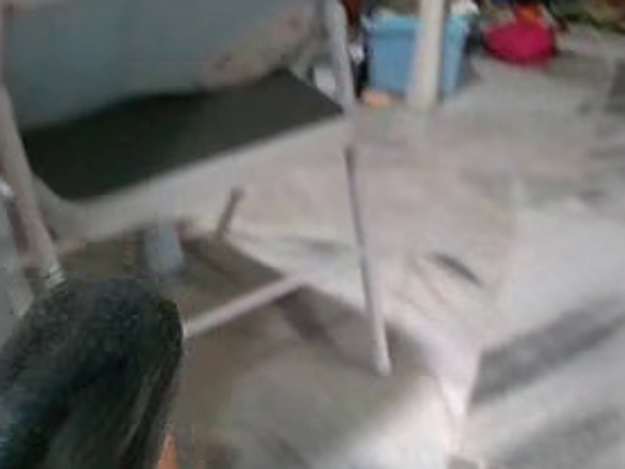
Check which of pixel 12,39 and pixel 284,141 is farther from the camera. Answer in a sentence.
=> Pixel 284,141 is the more distant one.
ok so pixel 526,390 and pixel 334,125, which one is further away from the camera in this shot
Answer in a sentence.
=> I'd go with pixel 526,390.
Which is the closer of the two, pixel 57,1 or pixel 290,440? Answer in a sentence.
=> Pixel 57,1 is nearer.
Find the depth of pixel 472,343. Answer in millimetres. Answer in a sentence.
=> The camera is 1289 mm from pixel 472,343.
